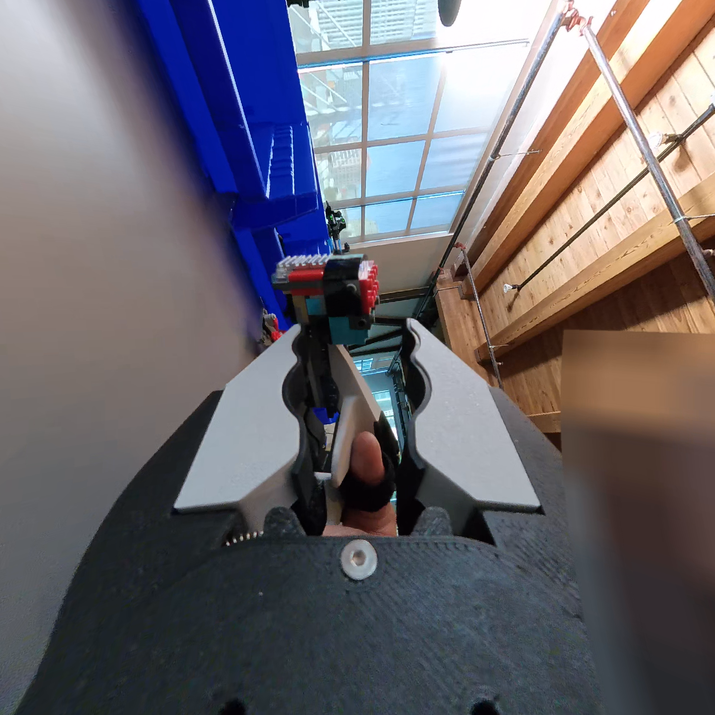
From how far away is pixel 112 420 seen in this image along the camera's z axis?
136 millimetres

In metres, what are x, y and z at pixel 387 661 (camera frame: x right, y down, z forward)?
(0.004, 0.041, 0.040)

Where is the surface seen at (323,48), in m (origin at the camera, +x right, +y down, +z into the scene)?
(-0.261, -2.342, 2.277)

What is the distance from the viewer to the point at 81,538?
113 millimetres

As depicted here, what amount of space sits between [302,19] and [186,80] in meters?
2.85

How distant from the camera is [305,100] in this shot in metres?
2.60

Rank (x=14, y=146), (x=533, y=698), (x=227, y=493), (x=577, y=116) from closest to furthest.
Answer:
(x=533, y=698)
(x=227, y=493)
(x=14, y=146)
(x=577, y=116)

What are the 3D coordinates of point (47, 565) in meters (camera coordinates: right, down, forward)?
(-0.103, 0.069, 0.100)

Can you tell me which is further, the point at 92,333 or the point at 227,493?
the point at 92,333

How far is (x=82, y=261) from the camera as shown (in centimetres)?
13.3

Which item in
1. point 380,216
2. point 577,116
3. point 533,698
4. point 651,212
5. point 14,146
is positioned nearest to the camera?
point 533,698

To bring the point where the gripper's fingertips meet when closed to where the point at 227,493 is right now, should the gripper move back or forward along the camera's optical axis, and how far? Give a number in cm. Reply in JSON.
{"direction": "back", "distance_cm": 8.8}

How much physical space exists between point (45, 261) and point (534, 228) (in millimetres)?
4540

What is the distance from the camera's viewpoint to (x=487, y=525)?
5.9 centimetres

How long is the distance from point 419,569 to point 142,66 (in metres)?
0.33

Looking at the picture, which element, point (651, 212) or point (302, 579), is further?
point (651, 212)

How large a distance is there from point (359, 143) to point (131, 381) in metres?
3.65

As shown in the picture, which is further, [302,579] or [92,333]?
[92,333]

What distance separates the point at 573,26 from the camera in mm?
2117

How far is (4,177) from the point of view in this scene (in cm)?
10.5

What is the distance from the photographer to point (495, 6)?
2.17 meters

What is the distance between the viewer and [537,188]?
312.8cm

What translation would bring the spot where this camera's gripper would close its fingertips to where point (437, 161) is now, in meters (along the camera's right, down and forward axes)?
(0.901, -2.212, 3.250)

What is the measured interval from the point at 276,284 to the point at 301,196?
0.728 ft

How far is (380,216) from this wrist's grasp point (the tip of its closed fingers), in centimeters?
442.8

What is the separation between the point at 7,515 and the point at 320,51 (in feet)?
10.61

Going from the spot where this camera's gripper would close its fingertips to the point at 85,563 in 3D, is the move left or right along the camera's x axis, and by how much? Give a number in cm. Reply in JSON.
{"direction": "left", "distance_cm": 4.9}
